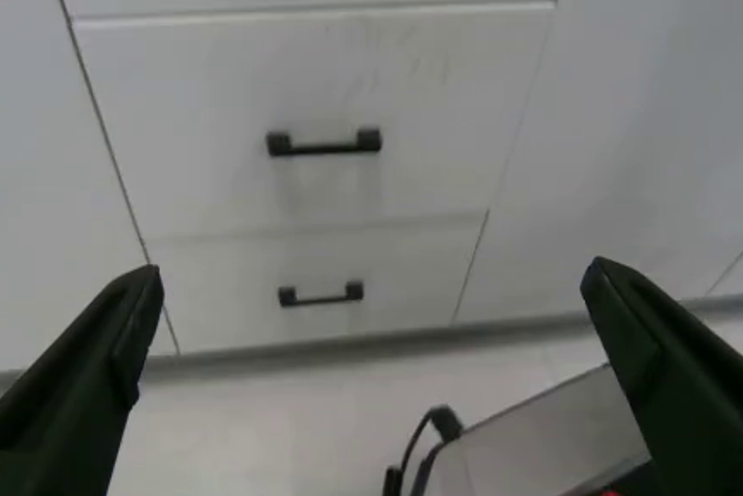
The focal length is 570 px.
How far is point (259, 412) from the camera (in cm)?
76.5
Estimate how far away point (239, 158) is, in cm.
50.5
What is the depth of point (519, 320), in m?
0.86
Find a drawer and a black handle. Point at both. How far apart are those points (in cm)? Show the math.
Drawer: pixel (416, 72), depth ≈ 47.1 cm
Black handle: pixel (366, 145), depth ≈ 50.2 cm
Gap across the image ≈ 6.5 cm
Depth gap = 50.2 - 47.1 = 3.1 cm
Total distance = sqrt(gap across the image^2 + depth gap^2) = sqrt(6.5^2 + 3.1^2) = 7.2 cm
